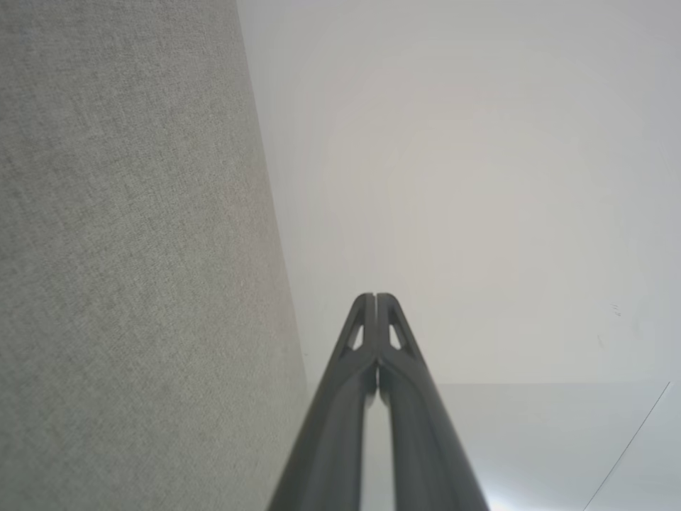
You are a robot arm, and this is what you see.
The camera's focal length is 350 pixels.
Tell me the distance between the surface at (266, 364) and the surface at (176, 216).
about 19.1 cm
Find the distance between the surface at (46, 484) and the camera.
about 15.0 cm
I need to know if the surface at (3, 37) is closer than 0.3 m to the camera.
yes
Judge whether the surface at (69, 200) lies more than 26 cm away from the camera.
no
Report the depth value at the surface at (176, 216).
about 22.5 cm
